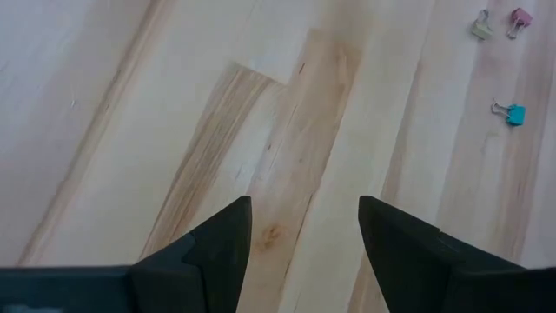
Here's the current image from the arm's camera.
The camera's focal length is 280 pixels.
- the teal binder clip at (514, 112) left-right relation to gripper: Right
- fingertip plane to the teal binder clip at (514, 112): 12.6 cm
